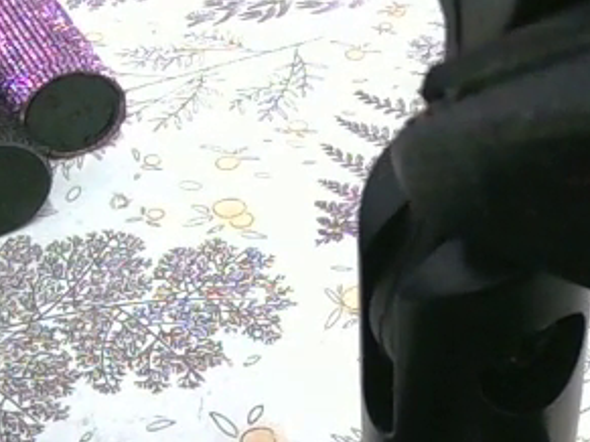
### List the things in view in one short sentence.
There are two dark round ends, at least one on a glittery purple cylinder, a white cloth with a plant pattern, and a large black mechanical part.

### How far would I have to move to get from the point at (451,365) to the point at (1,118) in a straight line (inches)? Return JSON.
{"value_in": 9.9}

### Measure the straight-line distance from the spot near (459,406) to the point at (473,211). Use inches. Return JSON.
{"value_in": 1.0}

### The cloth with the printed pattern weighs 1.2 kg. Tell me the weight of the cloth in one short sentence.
The cloth weighs 1.2 kg.

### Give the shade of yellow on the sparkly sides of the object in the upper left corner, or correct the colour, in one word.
Purple

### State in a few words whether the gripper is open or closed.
Can't tell from this view

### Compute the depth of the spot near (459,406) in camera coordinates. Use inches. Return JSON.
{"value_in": 3.1}

